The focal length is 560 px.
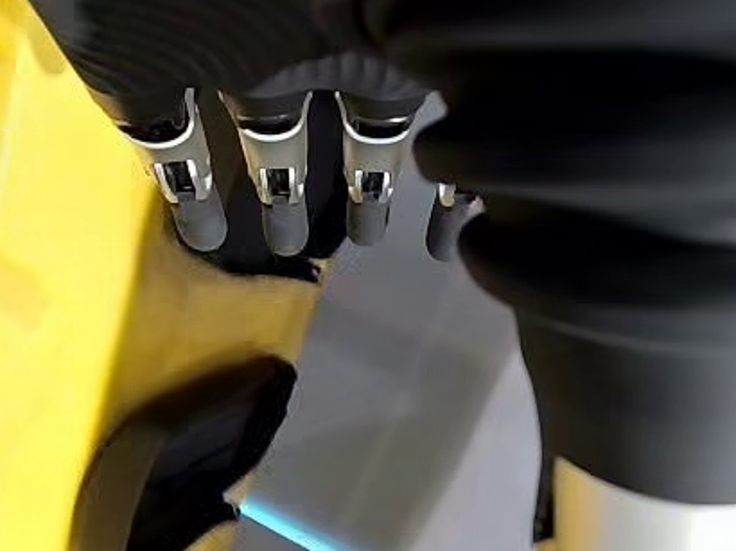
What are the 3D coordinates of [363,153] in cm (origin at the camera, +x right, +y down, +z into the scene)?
(-0.2, -3.4, 16.8)

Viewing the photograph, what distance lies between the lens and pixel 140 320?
0.303 m

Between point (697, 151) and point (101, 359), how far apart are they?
0.955 ft

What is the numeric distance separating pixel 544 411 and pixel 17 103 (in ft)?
0.622

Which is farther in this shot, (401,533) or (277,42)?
(401,533)

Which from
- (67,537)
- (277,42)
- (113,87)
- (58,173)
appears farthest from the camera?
(67,537)

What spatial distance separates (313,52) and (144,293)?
238 millimetres

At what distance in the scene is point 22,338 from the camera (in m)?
0.222

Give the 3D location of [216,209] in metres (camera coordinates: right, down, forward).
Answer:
(-0.046, -0.020, 0.171)

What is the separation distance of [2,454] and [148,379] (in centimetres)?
10.7

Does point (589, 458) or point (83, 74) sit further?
point (83, 74)

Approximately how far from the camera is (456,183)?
68 millimetres

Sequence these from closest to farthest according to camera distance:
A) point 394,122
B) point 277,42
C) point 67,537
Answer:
point 277,42 → point 394,122 → point 67,537

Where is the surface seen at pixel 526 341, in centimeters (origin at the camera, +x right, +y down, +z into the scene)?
(1.9, 0.8, 7.0)

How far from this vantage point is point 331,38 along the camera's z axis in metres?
0.078

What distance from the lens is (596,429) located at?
0.063 meters

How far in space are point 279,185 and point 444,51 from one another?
0.392 ft

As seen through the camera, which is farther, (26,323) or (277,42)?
(26,323)

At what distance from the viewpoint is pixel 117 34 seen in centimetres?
9.0

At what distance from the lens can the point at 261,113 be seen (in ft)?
0.476

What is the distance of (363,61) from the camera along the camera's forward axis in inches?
4.03

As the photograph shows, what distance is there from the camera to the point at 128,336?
0.297 m

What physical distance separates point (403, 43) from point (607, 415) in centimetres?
4.5
